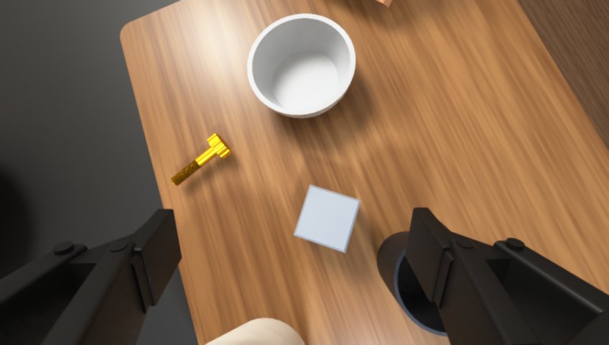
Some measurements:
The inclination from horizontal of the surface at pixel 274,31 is 80°.
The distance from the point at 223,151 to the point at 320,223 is 9 cm.
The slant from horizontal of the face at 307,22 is 82°.
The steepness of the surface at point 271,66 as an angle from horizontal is 65°.
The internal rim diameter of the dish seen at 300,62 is 7 cm.
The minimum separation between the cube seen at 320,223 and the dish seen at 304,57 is 5 cm.
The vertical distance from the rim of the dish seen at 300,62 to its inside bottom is 3 cm.
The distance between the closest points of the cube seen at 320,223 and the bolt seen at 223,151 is 7 cm.
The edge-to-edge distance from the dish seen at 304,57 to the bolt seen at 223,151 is 4 cm.
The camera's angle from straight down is 12°.
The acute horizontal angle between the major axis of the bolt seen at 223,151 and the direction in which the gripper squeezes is 38°.
